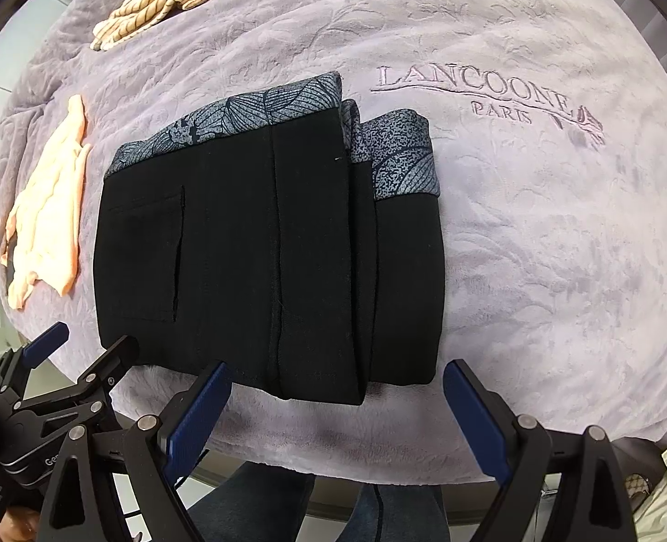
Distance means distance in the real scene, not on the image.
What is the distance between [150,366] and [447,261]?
233 mm

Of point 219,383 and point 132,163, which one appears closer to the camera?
point 219,383

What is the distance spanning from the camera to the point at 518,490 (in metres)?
0.039

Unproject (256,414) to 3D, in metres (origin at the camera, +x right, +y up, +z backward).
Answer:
(-0.051, -0.093, -0.162)

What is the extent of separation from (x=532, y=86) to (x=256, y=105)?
20.8cm

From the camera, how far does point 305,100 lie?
112 mm

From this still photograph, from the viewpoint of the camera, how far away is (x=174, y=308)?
0.472ft

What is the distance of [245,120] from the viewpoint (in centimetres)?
12.6

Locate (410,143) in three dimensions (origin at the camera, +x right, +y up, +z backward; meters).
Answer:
(0.036, 0.060, -0.121)

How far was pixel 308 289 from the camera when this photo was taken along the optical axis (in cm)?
11.7

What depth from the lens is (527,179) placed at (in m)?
0.139

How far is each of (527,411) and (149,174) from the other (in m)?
0.274

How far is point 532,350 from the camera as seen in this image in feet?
0.410

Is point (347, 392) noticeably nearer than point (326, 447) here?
Yes

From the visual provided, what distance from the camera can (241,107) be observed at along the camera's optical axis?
127mm

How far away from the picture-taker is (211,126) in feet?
0.439

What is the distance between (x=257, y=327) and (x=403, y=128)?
11.6 cm

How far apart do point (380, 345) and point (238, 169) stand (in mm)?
109

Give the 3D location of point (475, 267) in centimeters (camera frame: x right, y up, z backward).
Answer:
(7.5, 0.3, -13.6)

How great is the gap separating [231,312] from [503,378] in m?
0.148
